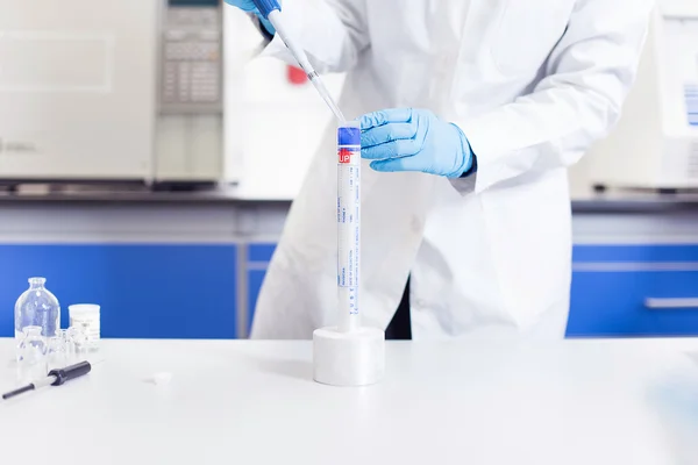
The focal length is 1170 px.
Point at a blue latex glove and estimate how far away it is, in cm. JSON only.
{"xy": [414, 143], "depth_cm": 147.1}
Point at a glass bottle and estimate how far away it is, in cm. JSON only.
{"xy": [37, 309], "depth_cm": 139.4}
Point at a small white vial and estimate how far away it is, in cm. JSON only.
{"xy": [86, 322], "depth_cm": 139.0}
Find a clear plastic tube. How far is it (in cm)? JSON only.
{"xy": [349, 223], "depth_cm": 131.1}
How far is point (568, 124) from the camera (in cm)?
162.4
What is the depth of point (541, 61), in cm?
171.6
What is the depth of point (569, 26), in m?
1.69
